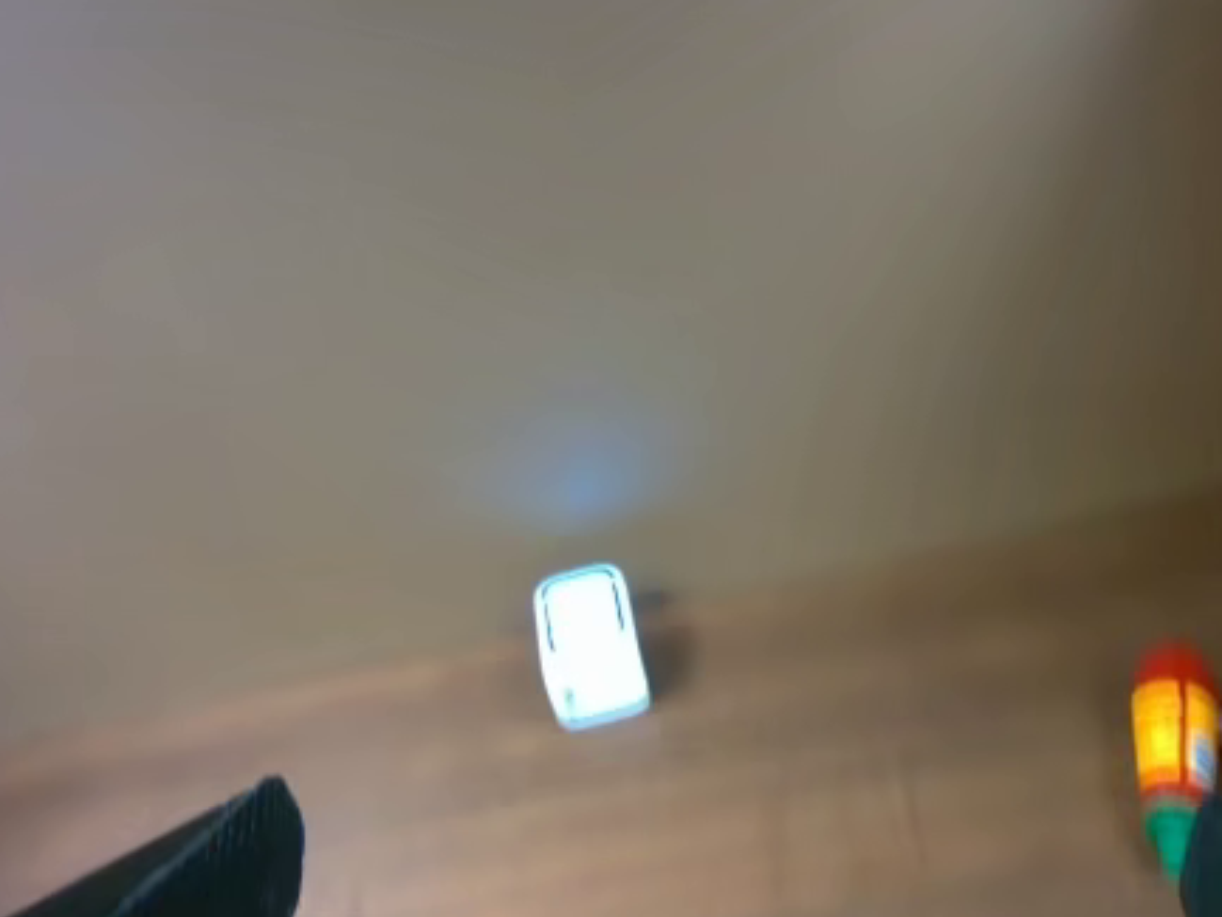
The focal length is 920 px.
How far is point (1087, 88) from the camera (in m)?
0.76
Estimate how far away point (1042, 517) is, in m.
0.98
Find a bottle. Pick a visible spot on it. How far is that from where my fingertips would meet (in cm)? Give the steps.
Where the fingertips would meet: pixel (740, 835), depth: about 9.5 cm
Bottle: pixel (1175, 684), depth: about 68.0 cm
Ahead = object depth - fingertip depth = 68.0 - 9.5 = 58.5 cm
Right of the fingertips: about 32.3 cm
Down from the fingertips: about 10.4 cm
Straight-line distance = sqrt(ahead^2 + right^2 + down^2) = sqrt(58.5^2 + 32.3^2 + 10.4^2) = 67.6 cm
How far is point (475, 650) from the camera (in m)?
0.97
